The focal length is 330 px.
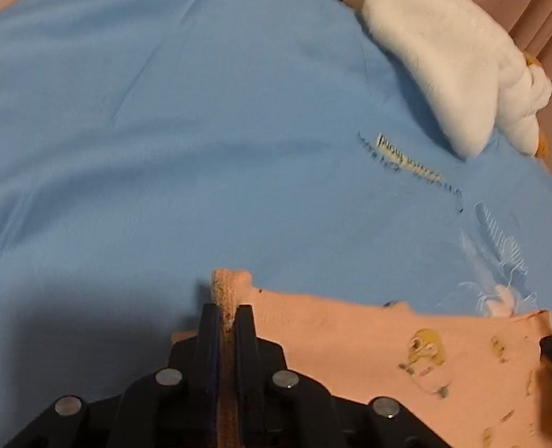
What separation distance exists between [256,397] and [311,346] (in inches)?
3.00

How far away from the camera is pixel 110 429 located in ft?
0.187

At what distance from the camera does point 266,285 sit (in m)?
0.160

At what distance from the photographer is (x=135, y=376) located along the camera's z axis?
10.9cm

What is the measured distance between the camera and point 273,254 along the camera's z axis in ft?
0.568

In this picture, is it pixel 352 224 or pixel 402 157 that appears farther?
pixel 402 157

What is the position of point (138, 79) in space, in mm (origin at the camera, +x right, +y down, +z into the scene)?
(-101, -112, 213)

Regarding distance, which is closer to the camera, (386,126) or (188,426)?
(188,426)

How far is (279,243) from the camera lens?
0.590ft

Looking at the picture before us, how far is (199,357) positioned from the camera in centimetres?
8.5

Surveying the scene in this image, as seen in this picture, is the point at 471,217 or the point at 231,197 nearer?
the point at 231,197

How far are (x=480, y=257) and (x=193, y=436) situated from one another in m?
0.341

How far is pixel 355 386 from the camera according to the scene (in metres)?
0.139

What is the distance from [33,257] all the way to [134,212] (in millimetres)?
53

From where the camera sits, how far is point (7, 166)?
0.427 feet

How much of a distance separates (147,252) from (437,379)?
0.181m

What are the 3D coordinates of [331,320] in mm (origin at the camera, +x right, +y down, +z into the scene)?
(30, 50, 163)

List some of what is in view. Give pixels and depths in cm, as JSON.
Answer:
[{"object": "blue floral bedsheet", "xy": [150, 126], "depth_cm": 18.1}, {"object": "white plush goose", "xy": [431, 42], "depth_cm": 34.5}, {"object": "small orange garment", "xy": [414, 363], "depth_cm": 16.6}]
